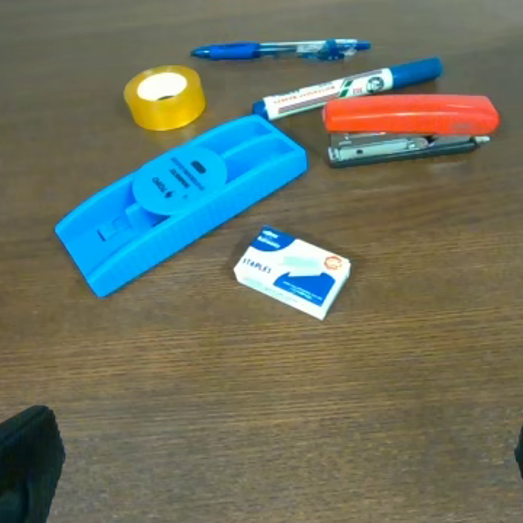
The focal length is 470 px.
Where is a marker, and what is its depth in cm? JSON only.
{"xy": [371, 82], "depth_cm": 32.8}
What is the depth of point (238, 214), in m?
0.280
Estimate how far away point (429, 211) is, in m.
0.271
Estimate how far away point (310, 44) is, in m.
0.371
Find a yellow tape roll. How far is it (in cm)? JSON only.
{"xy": [164, 95], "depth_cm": 33.5}
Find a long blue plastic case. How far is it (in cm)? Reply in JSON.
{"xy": [138, 223], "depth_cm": 25.7}
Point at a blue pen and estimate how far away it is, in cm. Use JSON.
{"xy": [321, 50], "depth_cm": 36.8}
